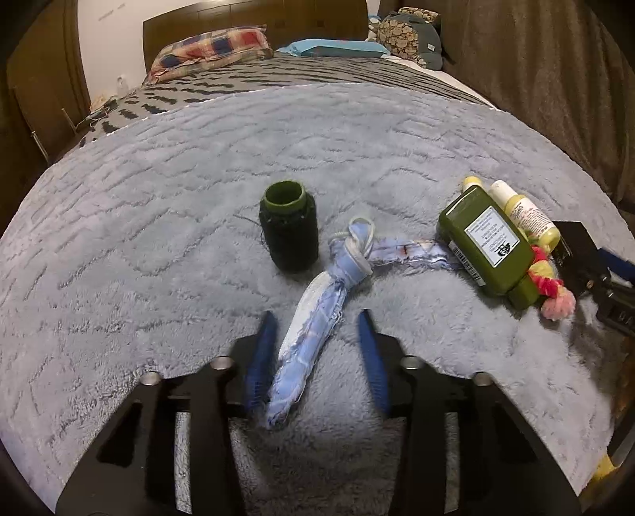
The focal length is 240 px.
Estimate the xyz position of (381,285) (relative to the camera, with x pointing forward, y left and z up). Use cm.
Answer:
(13.3, -3.5, -1.7)

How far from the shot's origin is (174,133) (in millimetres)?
279

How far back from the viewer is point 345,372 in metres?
0.104

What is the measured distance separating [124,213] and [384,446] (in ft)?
0.842

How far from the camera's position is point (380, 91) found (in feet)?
1.303

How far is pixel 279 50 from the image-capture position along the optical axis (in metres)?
1.040

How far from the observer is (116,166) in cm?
22.8

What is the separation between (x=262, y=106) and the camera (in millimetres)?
324

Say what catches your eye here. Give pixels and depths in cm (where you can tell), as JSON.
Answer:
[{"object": "knotted light-blue cloth strip", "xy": [318, 318], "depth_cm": 11.3}, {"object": "wardrobe", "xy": [44, 79]}, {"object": "grey fleece blanket", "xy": [159, 246], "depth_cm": 14.8}, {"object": "dark green open jar", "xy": [290, 234], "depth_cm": 11.1}]

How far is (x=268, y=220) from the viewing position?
107mm

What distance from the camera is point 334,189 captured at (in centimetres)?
18.5

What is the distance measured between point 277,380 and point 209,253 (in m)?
0.092

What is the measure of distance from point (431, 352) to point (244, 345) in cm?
9.0

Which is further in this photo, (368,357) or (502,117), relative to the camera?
(502,117)

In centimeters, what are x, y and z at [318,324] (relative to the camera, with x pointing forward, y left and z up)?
(11.2, 0.0, -3.2)

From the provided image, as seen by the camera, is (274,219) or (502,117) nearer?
(274,219)

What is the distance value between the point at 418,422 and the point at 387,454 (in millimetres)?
51

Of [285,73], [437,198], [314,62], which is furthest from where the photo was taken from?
[314,62]
